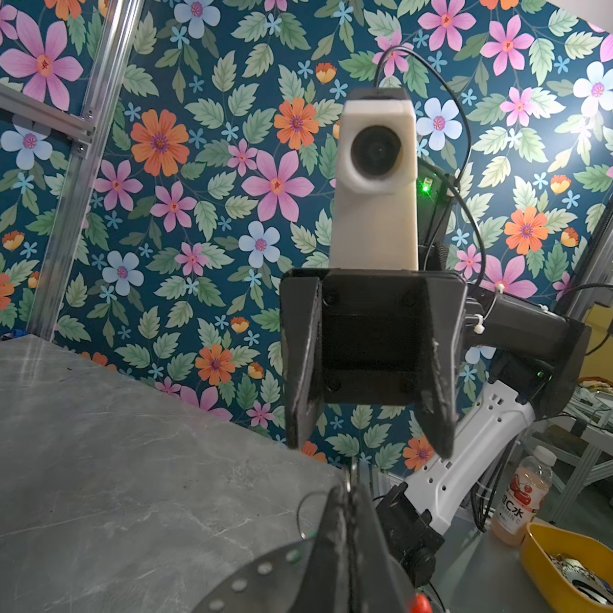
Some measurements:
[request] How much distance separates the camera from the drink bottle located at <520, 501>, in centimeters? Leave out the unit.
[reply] 69.1
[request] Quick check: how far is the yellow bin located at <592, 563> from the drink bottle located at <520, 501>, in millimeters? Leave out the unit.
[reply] 218
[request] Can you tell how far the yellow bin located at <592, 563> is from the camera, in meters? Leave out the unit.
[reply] 0.722
